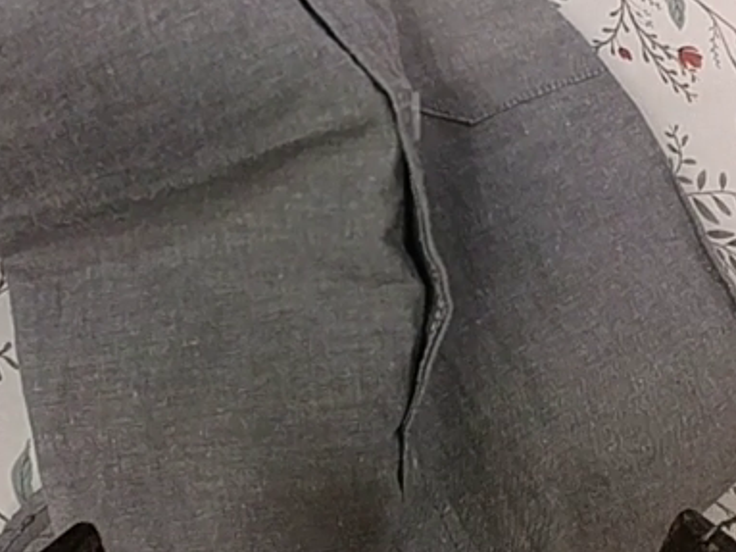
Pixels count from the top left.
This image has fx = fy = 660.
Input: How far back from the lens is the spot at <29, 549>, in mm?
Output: Depth: 183 millimetres.
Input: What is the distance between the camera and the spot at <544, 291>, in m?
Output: Its depth is about 0.19 metres.
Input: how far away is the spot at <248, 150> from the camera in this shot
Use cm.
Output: It's about 13 centimetres away.
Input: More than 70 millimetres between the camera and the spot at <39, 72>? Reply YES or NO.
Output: YES
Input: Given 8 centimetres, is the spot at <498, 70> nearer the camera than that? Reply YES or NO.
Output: NO
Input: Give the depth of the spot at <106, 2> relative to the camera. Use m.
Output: Estimated at 0.10 metres.
